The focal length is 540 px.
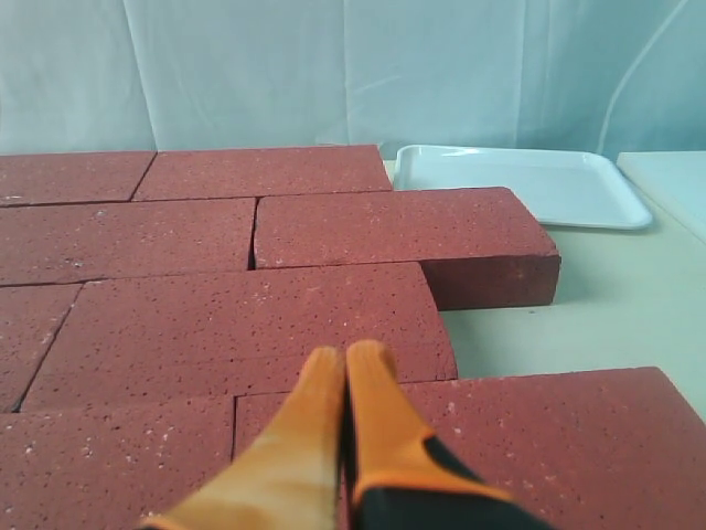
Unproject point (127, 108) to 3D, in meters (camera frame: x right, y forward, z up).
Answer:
(-0.268, 0.654, 0.160)

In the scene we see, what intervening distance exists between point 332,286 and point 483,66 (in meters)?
0.421

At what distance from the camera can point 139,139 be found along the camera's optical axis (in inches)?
26.59

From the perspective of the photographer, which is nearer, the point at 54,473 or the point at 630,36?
the point at 54,473

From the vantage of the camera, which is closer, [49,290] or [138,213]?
[49,290]

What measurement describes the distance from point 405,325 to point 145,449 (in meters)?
0.162

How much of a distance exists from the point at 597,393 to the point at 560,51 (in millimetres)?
504

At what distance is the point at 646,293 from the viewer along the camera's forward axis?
0.457 m

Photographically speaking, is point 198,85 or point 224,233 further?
point 198,85

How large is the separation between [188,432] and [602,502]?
0.192 meters

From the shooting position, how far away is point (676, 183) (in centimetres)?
60.9

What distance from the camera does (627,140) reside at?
0.734m

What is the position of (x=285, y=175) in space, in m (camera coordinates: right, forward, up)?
(-0.065, 0.535, 0.067)

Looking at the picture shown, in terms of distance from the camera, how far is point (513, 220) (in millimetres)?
459

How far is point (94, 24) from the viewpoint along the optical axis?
0.605 m

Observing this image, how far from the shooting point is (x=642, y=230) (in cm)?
54.5

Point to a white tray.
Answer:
(519, 182)

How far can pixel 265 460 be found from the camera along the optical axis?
0.073 meters
